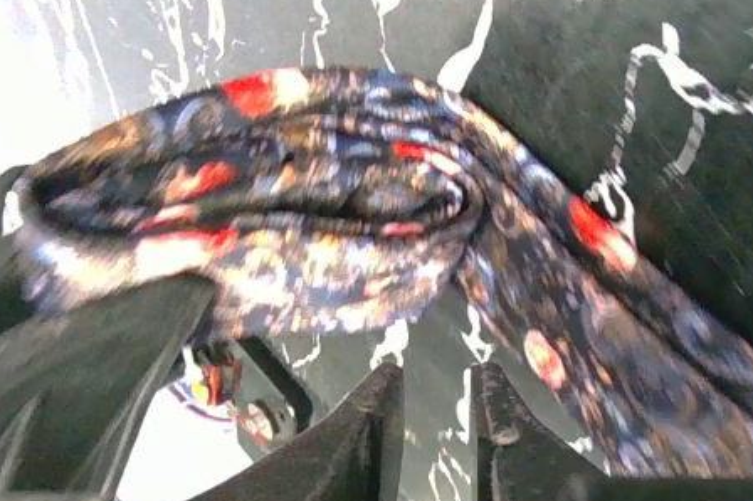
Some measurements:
Q: how far in front of the tool tip is the patterned fabric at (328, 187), along the approach
Measure in mm.
A: 29
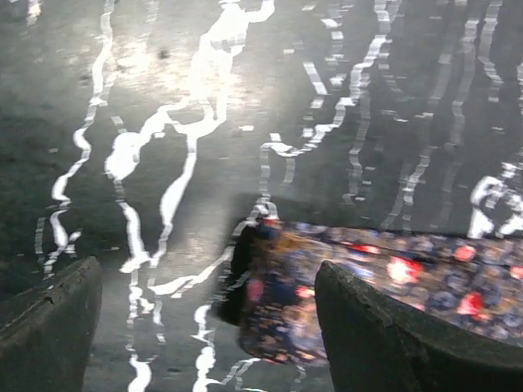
Q: how far in front of the tool tip is the patterned fabric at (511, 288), along the approach
Measure in mm.
A: 58
